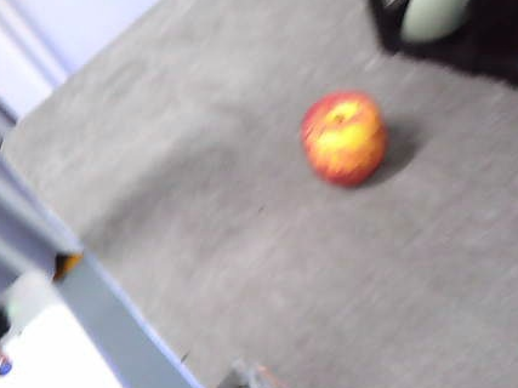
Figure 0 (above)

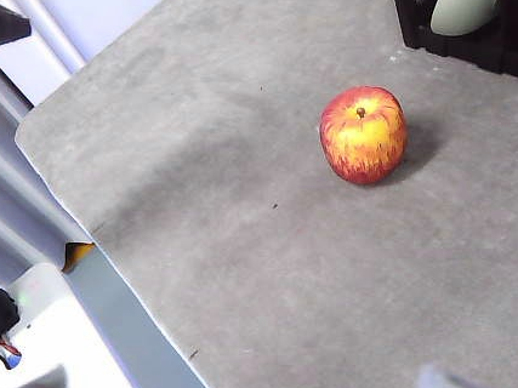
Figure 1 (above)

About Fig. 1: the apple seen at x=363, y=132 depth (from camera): 0.428 m
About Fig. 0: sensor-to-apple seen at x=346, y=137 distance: 0.438 m
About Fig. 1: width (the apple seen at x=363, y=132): 0.070 m
